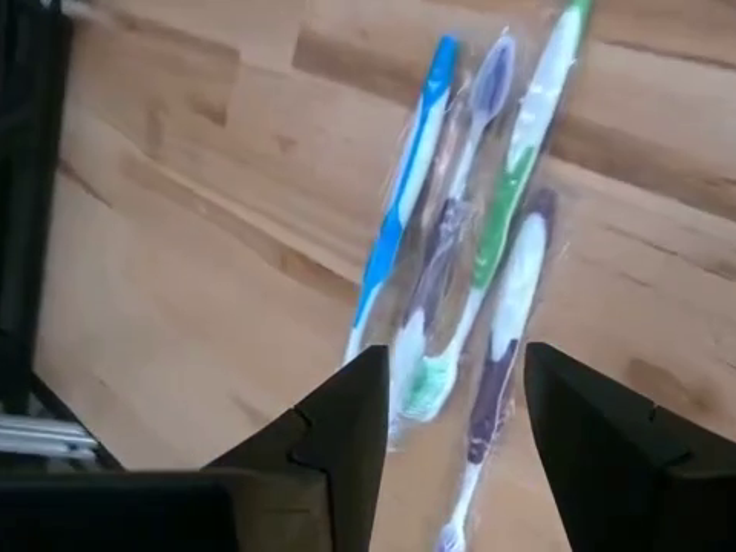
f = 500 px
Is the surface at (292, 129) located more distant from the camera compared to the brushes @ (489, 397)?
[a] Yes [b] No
a

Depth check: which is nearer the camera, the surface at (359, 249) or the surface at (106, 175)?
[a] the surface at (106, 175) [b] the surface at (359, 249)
b

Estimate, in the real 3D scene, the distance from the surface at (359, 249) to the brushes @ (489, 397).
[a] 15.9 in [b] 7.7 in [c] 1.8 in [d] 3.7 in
d

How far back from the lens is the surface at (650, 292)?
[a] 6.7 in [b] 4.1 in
a

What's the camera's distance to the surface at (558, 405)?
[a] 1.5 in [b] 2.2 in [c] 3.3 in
c

